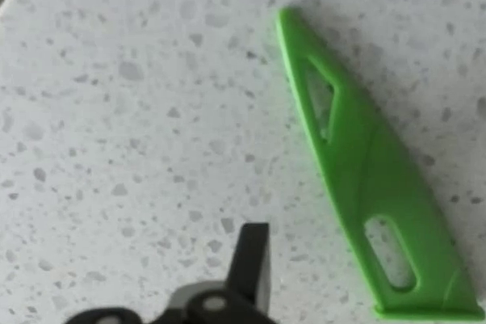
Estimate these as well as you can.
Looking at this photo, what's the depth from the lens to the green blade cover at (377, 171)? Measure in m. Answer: approximately 0.15 m
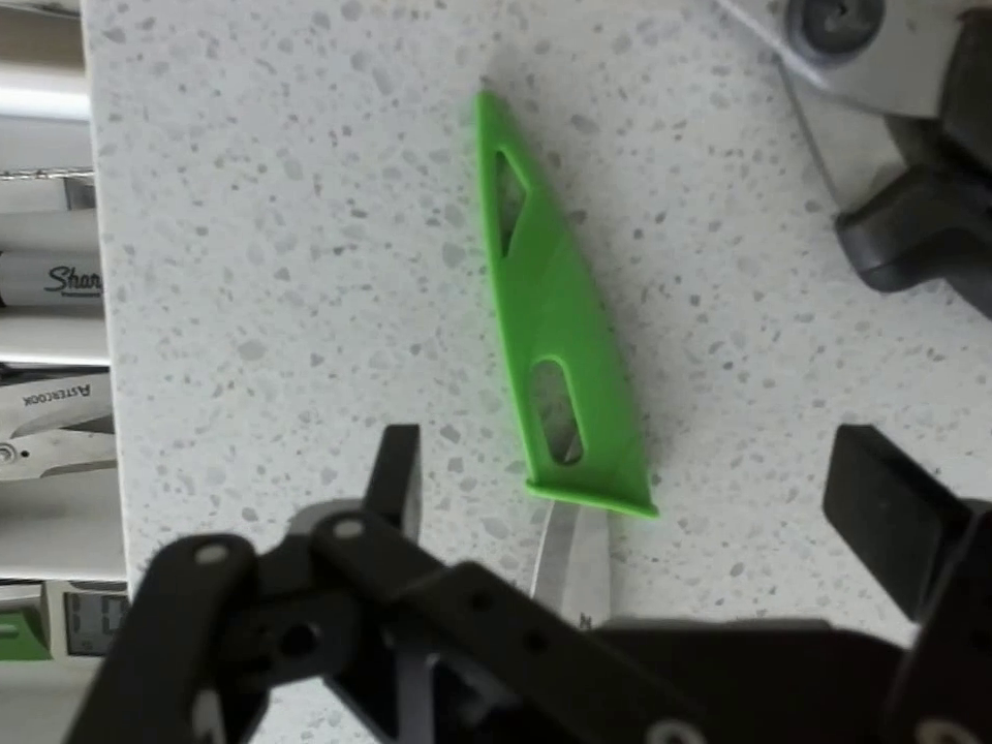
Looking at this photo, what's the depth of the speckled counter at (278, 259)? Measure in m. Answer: approximately 0.17 m
